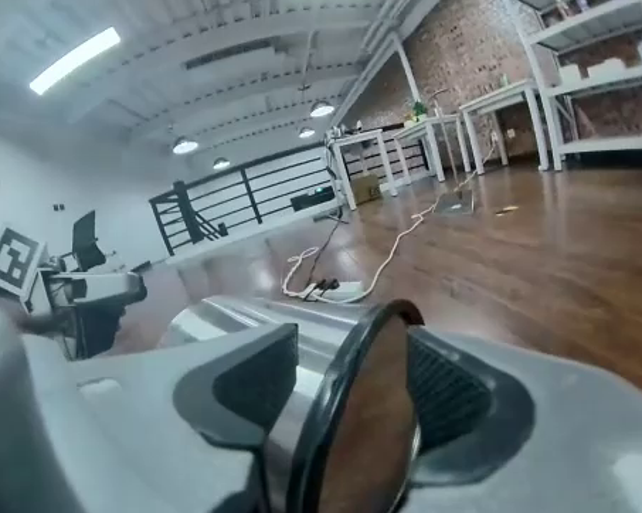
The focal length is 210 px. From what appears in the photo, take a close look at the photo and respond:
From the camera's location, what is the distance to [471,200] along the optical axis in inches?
38.24

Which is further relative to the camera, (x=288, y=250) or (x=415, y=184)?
(x=415, y=184)

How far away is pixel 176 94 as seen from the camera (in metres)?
2.947

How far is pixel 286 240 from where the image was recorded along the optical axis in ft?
5.987

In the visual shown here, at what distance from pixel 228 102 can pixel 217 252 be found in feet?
10.982

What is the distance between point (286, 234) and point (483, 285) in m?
1.796

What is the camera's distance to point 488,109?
135.6cm

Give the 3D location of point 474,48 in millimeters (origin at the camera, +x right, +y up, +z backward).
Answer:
(1731, 2376, -1365)

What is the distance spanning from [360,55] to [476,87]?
304.2 cm

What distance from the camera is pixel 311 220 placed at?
2.413 metres

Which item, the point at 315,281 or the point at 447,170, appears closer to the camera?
the point at 315,281

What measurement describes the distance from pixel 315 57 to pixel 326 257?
4.404 m

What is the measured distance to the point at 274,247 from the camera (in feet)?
5.677

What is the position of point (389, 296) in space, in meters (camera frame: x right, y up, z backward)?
(0.190, -0.119, -0.590)

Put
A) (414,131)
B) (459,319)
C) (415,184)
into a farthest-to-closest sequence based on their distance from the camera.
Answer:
(415,184) > (414,131) > (459,319)

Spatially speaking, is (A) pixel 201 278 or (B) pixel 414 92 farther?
(B) pixel 414 92

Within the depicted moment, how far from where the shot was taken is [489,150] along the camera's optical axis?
1.970 metres

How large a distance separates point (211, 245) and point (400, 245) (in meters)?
2.665

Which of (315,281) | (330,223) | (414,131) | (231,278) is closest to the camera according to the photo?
(315,281)

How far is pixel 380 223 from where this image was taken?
1335 millimetres

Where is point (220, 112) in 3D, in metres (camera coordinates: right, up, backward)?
(-2.581, 3.375, -4.324)

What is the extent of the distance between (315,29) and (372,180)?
2430mm

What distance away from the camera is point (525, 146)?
1492 mm
